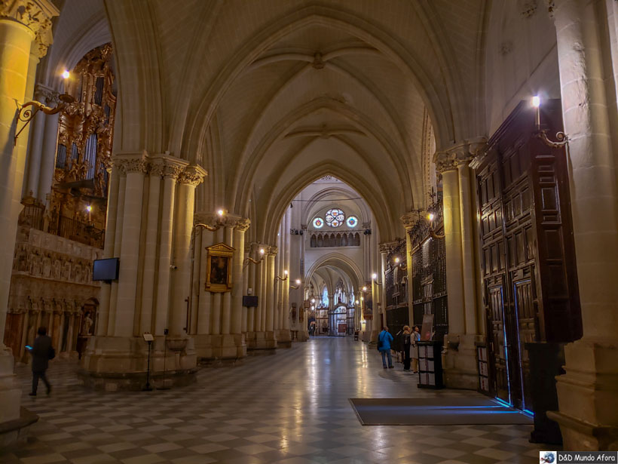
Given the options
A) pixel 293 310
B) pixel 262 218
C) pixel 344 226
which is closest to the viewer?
pixel 262 218

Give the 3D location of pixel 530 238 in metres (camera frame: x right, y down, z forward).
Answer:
(3.12, 0.10, 6.70)

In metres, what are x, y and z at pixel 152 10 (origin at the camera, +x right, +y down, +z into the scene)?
(-3.69, -5.22, 11.23)

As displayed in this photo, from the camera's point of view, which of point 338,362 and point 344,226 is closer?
point 338,362

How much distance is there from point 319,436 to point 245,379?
665cm

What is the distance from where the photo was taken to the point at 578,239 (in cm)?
477

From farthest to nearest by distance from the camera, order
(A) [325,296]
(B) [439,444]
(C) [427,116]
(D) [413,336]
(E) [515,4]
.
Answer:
(A) [325,296] → (C) [427,116] → (D) [413,336] → (E) [515,4] → (B) [439,444]

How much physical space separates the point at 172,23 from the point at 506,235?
913 cm

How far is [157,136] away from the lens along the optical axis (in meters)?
11.6

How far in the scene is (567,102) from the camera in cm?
499

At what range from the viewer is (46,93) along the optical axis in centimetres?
1591

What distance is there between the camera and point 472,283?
10.6 m

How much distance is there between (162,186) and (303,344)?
25.3m

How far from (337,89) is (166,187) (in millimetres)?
10518

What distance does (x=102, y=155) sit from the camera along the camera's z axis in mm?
22188

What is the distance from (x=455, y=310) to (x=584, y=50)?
7001mm

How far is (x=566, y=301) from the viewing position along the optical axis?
229 inches

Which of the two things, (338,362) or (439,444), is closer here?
(439,444)

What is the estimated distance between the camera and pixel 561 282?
5.80 metres

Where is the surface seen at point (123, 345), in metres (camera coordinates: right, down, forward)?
(-4.01, 2.47, 10.33)

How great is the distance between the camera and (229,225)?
18.4 m

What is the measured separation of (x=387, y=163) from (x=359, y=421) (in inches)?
712

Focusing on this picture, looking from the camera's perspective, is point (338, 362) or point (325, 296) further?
point (325, 296)
